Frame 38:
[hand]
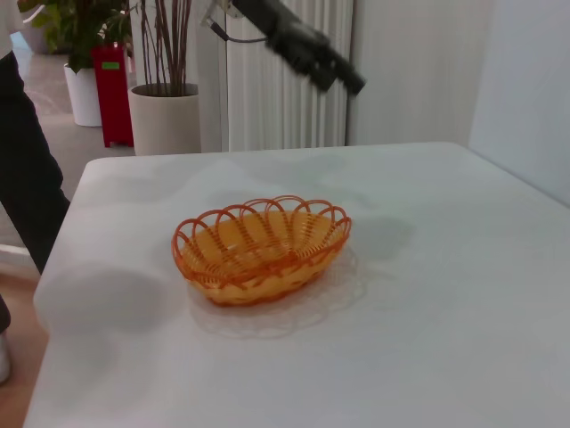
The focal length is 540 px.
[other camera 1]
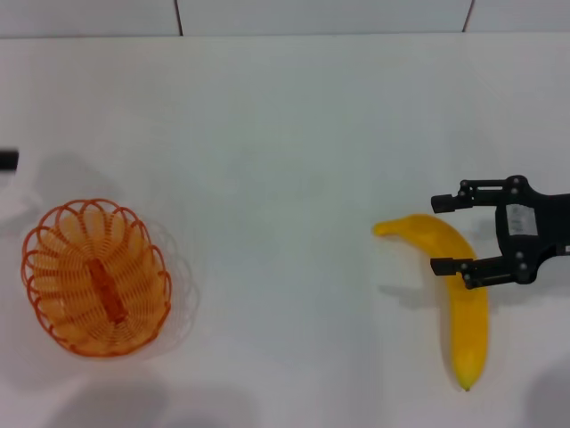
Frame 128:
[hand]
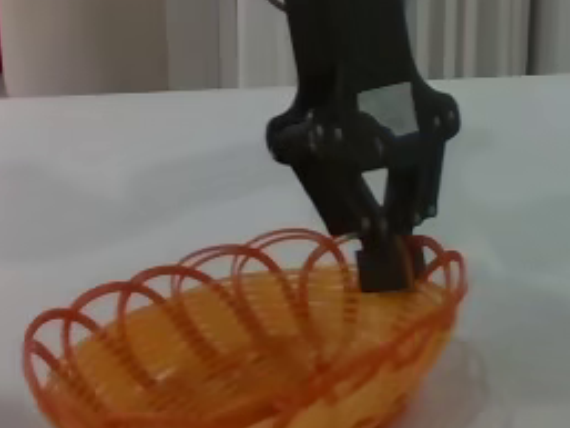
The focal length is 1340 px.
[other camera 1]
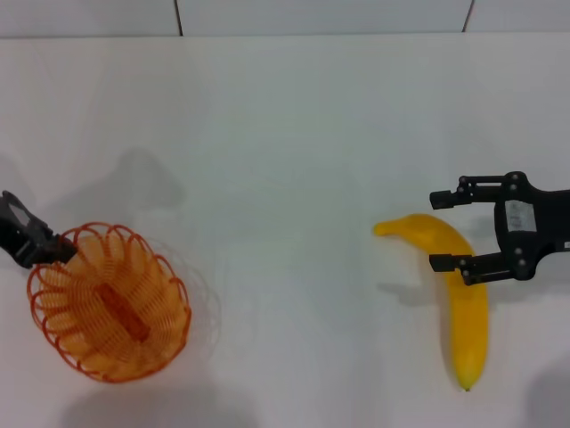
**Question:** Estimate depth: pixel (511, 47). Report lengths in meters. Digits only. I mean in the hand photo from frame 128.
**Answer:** 2.126

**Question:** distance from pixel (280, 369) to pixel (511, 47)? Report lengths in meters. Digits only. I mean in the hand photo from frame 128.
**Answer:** 1.688

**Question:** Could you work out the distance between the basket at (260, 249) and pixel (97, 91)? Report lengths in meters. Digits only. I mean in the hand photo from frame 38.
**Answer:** 2.943

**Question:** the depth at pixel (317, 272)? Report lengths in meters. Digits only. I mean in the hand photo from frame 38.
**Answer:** 0.472

